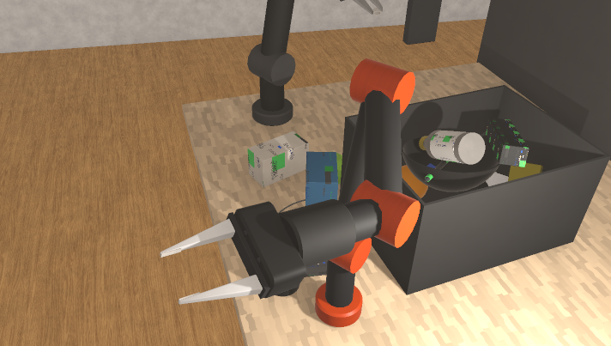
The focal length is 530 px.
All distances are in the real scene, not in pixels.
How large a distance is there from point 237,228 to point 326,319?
1.380 ft

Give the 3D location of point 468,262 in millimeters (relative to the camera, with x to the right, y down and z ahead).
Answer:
(311, 170, 1014)

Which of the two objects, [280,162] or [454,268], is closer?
[454,268]

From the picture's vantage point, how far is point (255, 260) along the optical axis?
56.0 centimetres

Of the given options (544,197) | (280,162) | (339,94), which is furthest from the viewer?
(339,94)

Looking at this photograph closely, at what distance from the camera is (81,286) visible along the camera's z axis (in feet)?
5.86

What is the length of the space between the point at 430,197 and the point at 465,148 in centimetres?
28.0

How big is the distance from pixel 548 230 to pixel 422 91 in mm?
700

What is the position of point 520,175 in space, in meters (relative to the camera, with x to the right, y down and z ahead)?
(0.443, 0.005, 1.100)

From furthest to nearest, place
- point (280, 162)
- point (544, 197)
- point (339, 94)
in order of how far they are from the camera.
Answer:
point (339, 94) > point (280, 162) > point (544, 197)

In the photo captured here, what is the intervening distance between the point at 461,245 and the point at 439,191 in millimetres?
286

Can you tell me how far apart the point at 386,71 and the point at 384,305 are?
457 mm

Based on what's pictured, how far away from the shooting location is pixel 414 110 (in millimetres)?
1142

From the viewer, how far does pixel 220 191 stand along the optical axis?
4.056 ft

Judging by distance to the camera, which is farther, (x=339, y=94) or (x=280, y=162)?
(x=339, y=94)

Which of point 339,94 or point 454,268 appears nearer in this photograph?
point 454,268

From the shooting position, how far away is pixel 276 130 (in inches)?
57.03

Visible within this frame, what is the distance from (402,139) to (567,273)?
424 millimetres

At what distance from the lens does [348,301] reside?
0.93 m

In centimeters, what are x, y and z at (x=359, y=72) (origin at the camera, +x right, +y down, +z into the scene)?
(7.6, -14.2, 74.6)

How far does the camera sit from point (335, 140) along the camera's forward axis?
55.73 inches

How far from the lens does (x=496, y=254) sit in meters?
1.04

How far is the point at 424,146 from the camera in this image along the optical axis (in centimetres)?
109.5
